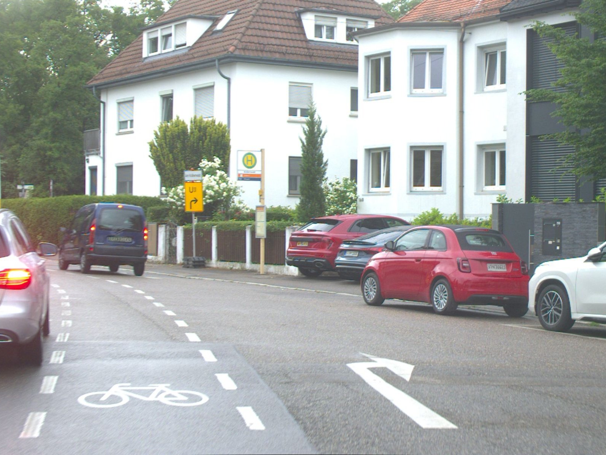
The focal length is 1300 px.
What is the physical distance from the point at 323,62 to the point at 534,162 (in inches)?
594

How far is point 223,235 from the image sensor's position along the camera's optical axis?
1531 inches

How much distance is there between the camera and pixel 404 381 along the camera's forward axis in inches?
428

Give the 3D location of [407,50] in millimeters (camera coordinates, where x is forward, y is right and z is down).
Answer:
(41362, 3332, -5582)

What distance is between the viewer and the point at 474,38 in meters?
40.8

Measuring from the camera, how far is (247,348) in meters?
13.5

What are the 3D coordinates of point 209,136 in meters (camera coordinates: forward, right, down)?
(42.70, -3.08, -2.97)

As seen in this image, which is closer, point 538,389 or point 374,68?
point 538,389

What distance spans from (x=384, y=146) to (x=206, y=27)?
1319 centimetres

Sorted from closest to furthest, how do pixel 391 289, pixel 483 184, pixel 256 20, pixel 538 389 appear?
pixel 538 389 → pixel 391 289 → pixel 483 184 → pixel 256 20

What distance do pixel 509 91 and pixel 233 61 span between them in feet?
47.1

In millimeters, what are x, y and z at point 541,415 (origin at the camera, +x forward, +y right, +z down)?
(9240, 1696, 1324)

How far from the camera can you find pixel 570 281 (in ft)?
61.8

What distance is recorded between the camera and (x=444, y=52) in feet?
151

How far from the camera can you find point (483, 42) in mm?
40482

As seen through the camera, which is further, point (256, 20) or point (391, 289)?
point (256, 20)

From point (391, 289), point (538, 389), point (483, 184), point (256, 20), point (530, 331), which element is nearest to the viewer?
point (538, 389)

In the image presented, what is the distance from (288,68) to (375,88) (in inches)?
328

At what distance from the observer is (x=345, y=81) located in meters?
51.9

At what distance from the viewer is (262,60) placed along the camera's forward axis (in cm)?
4978

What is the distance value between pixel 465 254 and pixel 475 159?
64.5 feet

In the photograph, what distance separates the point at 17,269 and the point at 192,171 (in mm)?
31711
